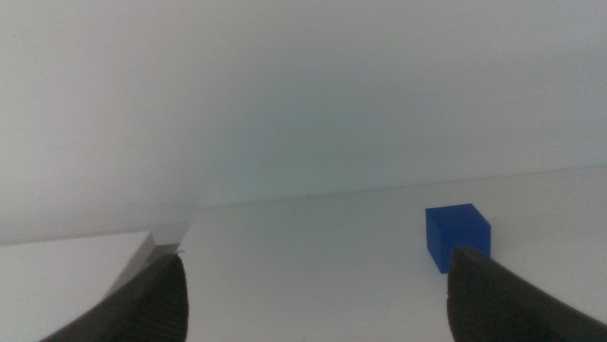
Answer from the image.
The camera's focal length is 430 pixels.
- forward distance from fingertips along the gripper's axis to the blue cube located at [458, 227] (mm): 280
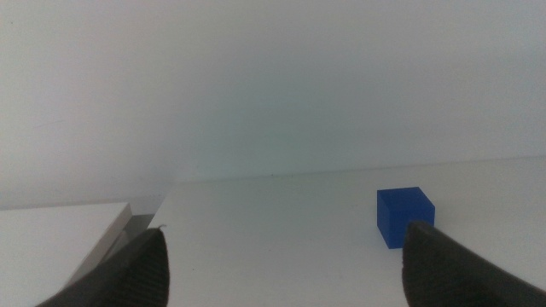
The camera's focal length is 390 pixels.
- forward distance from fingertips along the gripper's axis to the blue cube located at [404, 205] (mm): 285
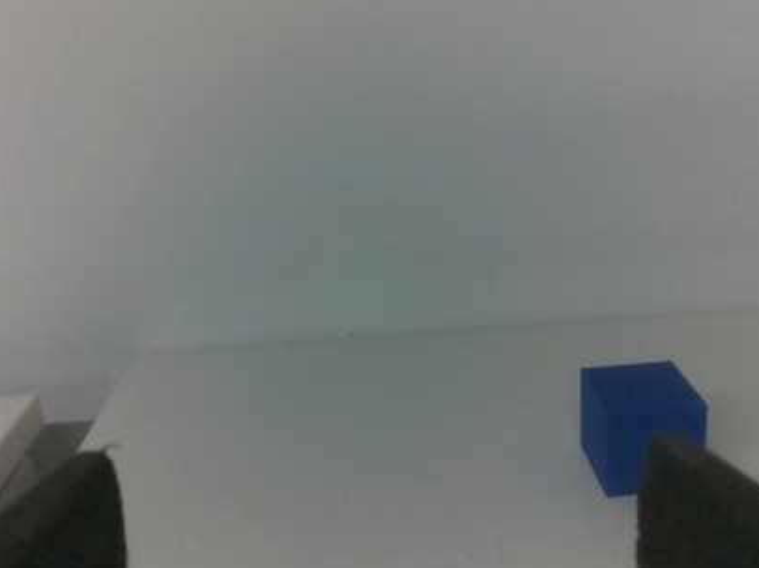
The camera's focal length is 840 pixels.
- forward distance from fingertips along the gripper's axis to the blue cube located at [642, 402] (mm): 285
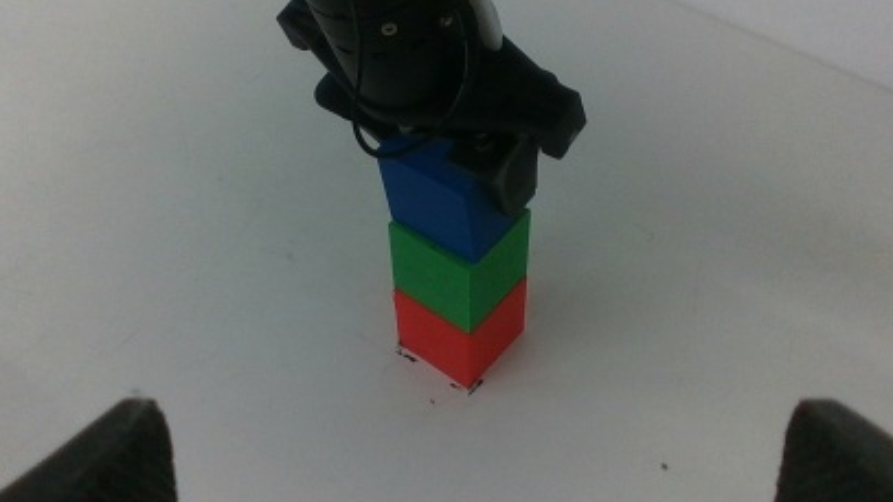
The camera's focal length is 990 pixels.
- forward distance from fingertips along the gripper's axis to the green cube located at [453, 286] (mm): 328
